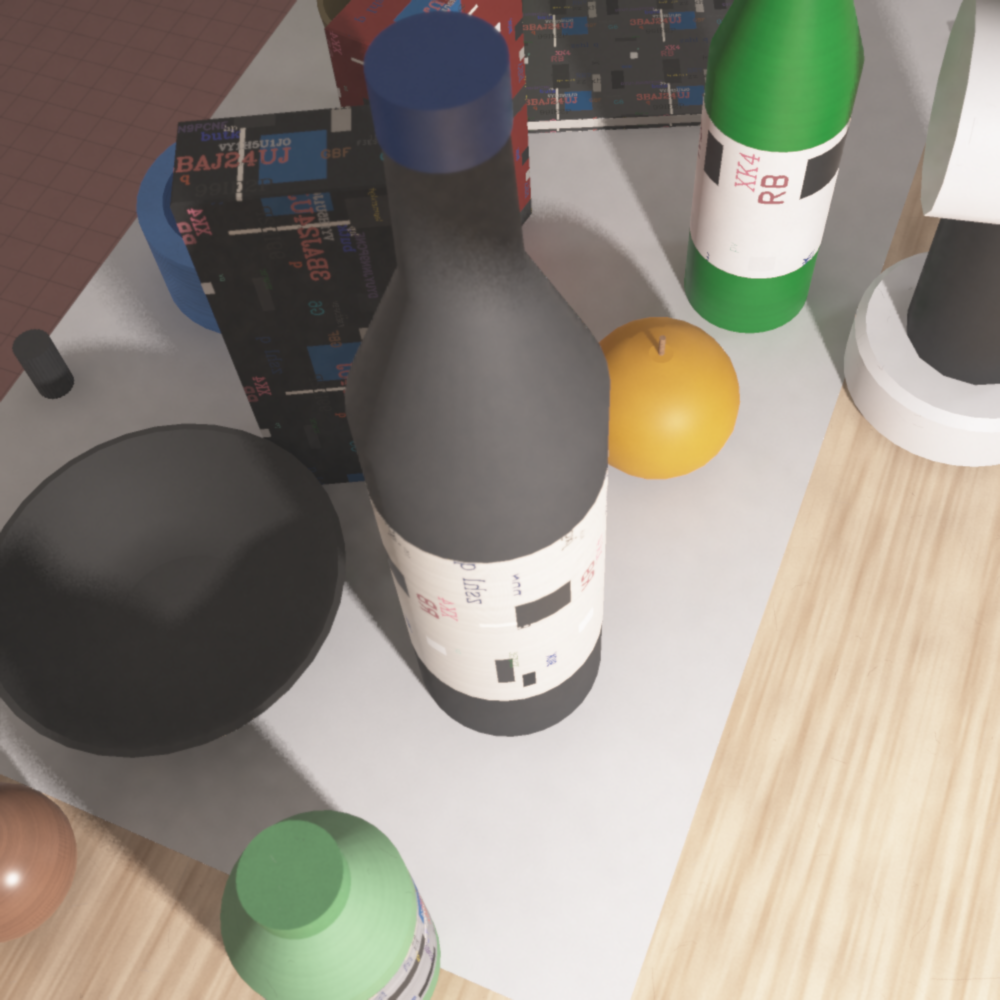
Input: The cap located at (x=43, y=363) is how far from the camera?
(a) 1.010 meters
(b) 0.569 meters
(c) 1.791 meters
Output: (b) 0.569 meters
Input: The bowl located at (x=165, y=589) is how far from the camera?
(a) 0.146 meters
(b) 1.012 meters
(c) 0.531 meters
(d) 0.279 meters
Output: (c) 0.531 meters
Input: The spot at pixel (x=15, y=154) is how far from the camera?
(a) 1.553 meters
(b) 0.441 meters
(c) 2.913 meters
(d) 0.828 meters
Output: (a) 1.553 meters
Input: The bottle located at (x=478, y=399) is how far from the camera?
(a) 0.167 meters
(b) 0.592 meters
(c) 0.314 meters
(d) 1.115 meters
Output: (c) 0.314 meters
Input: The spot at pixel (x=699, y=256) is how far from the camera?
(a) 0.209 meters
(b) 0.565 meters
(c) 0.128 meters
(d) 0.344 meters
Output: (b) 0.565 meters
